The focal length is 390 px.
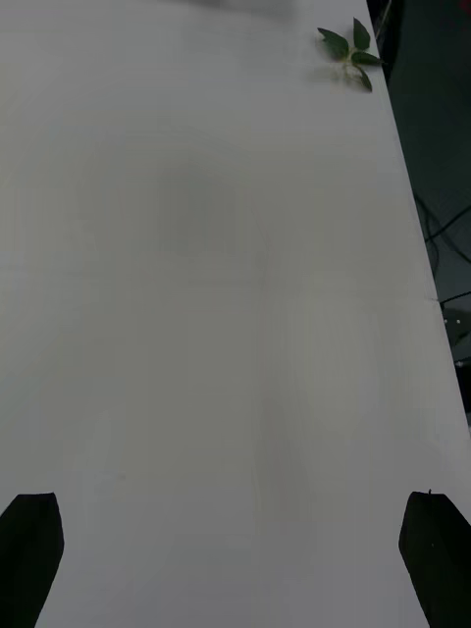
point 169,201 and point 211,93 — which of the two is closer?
point 169,201

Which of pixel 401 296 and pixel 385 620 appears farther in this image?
pixel 401 296

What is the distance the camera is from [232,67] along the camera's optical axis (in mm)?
493

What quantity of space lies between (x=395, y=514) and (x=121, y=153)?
425 mm

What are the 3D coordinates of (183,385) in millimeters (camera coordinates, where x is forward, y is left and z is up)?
(316, 40, -58)

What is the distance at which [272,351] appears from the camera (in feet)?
1.11

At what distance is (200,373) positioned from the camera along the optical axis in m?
0.32

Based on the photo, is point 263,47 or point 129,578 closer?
point 129,578

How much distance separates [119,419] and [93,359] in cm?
5.4

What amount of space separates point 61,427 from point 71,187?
9.16 inches

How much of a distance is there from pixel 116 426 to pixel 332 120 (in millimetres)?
432

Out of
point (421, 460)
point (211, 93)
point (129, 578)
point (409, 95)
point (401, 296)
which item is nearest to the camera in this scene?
point (129, 578)

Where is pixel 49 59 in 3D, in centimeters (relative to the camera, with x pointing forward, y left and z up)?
(45.3, 21.9, 30.4)

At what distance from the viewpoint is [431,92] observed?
5.353ft

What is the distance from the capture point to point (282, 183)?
421mm

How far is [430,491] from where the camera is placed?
307mm

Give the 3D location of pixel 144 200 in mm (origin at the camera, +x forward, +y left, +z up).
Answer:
(387, 89, 114)

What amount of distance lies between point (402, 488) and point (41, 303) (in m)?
0.34

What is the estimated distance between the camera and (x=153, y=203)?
38.7cm

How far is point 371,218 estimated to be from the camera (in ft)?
1.37

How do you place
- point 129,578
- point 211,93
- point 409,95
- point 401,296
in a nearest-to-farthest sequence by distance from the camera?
point 129,578 → point 401,296 → point 211,93 → point 409,95

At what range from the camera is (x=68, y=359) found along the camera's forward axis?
31.2cm

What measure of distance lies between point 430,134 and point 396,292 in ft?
4.85
